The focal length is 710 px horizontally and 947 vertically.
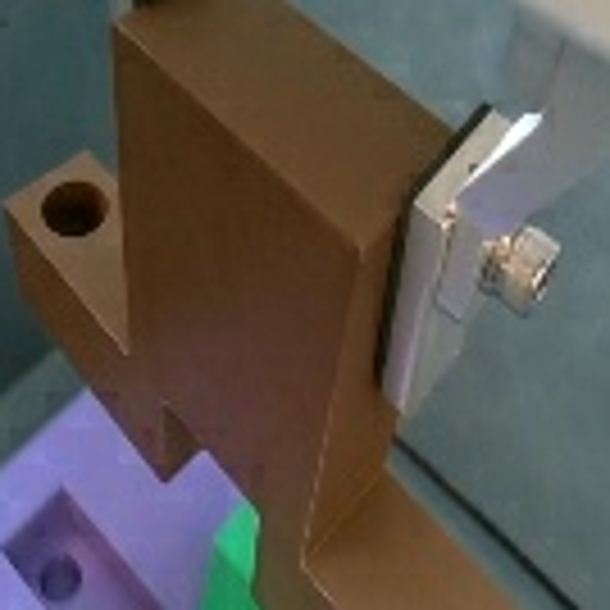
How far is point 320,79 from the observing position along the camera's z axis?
132 millimetres

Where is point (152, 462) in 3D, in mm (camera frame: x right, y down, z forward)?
(-42, 33, 192)

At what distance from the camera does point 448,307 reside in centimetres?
12.0

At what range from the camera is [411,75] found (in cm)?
43.3

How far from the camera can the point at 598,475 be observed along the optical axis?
1.260 feet

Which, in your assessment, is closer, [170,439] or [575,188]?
[170,439]

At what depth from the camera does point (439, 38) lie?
42.9cm

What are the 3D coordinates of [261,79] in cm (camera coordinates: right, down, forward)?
(-0.8, -3.0, 12.9)

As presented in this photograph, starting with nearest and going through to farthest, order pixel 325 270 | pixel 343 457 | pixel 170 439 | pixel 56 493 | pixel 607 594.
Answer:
pixel 325 270 → pixel 343 457 → pixel 170 439 → pixel 56 493 → pixel 607 594

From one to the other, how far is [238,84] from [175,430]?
3.23 inches

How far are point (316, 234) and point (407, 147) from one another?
0.070ft

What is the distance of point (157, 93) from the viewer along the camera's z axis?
0.424 ft

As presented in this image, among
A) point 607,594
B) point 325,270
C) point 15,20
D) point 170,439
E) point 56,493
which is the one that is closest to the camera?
point 325,270

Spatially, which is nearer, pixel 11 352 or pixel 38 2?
pixel 38 2

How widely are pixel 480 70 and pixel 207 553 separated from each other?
25.8 centimetres

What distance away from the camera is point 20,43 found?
340 mm

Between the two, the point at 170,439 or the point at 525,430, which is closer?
the point at 170,439

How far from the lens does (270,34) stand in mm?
138

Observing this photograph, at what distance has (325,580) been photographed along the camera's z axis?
0.15 m

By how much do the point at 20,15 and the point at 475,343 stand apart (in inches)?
10.63

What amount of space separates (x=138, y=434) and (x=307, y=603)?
0.06 m

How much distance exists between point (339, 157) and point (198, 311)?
4.4 cm

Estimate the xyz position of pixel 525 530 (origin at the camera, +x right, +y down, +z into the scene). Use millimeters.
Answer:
(121, 94, 394)
